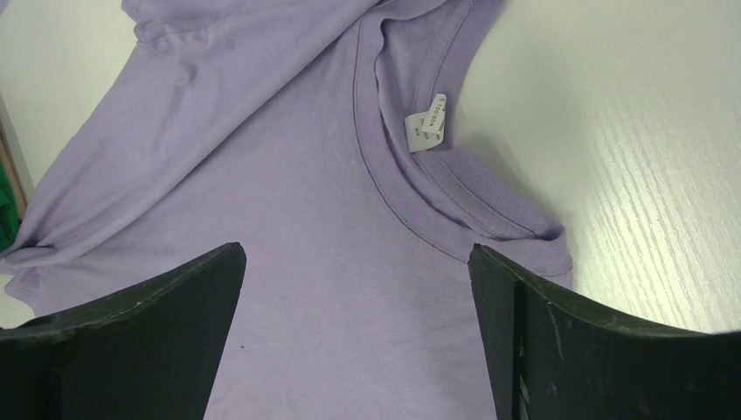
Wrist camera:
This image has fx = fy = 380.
### What distance lies between the collar located at [419, 188] and the tips of the gripper, in centimeters? Round it. Answer in JSON.
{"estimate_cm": 10}

